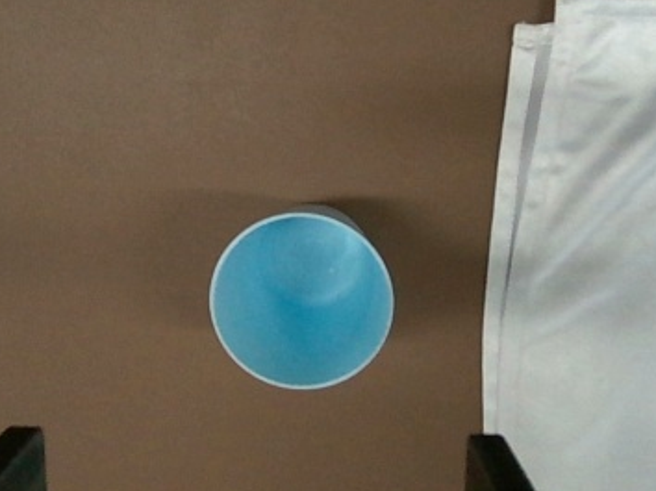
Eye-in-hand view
[request] What's the range from the camera to the cup at column 301, row 299 in centimeters? A rough figure will do.
[reply] Looks like 38 cm.
